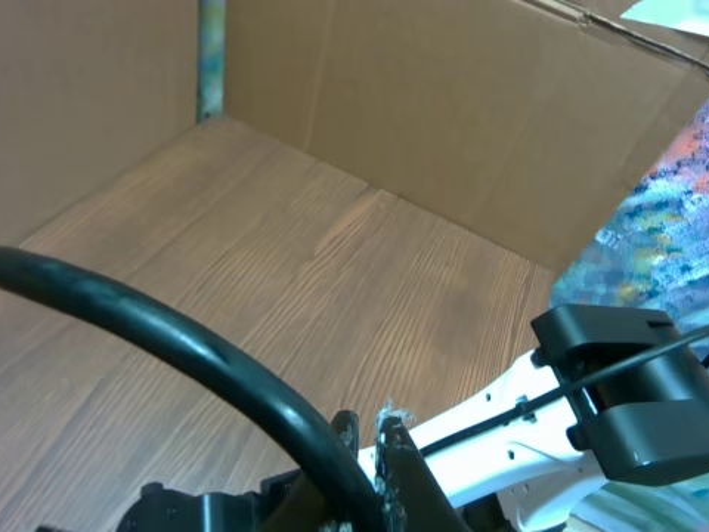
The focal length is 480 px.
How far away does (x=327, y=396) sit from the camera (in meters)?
0.683

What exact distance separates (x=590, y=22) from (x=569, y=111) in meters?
0.137

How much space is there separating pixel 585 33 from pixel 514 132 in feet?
0.619

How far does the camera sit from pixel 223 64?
39.38 inches

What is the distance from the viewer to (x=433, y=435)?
30.9cm

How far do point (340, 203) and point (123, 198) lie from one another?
394mm

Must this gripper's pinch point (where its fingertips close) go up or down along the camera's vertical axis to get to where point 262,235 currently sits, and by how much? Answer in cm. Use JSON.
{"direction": "up", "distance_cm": 8.8}

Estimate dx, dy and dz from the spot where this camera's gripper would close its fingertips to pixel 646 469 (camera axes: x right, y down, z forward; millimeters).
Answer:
(143, 68, 137)

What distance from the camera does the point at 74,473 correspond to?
0.553 meters

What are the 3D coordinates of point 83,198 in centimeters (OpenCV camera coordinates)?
(-46.0, -11.4, 83.1)

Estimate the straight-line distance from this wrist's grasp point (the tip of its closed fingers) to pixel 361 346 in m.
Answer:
0.664

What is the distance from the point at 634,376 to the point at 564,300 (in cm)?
81.7

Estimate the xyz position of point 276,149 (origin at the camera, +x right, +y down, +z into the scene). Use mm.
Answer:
(-166, -249, 1039)

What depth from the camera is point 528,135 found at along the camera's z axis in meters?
0.834

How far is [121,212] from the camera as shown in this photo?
83.0cm

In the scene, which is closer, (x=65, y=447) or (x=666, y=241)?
(x=65, y=447)

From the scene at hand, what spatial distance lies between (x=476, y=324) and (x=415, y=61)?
47.4cm

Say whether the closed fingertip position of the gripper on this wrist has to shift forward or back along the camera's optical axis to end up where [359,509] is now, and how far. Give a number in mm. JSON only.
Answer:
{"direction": "back", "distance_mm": 26}

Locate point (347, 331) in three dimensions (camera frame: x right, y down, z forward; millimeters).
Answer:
(-10, 105, 767)

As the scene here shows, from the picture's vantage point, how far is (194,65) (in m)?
0.943

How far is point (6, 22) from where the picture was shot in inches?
23.19

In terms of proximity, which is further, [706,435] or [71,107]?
[71,107]

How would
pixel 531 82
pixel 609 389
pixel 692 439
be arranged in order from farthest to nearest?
pixel 531 82 → pixel 609 389 → pixel 692 439

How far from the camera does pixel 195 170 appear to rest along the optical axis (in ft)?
3.079

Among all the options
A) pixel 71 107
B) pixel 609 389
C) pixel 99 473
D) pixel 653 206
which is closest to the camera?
pixel 609 389

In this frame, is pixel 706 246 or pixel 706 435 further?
pixel 706 246

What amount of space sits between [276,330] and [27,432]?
32.7 centimetres
